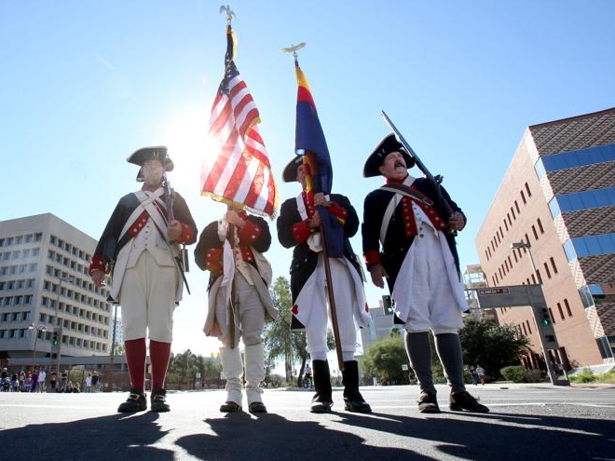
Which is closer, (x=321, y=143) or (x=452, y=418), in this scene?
(x=452, y=418)

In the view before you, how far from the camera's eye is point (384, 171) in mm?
4257

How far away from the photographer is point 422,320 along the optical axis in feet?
10.8

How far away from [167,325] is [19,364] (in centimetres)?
7113

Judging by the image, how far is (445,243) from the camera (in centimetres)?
361

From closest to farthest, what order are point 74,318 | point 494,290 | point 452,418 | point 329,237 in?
point 452,418 → point 329,237 → point 494,290 → point 74,318

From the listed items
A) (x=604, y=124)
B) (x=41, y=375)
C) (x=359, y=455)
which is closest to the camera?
(x=359, y=455)

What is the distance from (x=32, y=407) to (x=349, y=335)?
2.64 meters

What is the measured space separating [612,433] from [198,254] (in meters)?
3.36

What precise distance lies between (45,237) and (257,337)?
249 feet

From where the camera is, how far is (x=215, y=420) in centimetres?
253

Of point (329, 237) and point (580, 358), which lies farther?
point (580, 358)

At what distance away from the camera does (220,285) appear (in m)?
3.79

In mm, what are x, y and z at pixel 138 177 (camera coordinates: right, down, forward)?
(-1878, -589, 4622)

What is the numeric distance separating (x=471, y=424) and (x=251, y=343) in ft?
6.58

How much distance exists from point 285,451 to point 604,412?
1.99m

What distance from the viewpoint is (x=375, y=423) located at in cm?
225

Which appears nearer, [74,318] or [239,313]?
[239,313]

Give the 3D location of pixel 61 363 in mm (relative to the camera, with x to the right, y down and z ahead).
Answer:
(-36990, 20056, 62259)

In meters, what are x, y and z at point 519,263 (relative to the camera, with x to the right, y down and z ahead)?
(22.68, 3.50, 46.30)

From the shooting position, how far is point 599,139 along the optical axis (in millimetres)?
36596

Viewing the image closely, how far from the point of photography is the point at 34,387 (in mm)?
28457

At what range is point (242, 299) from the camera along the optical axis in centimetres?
377
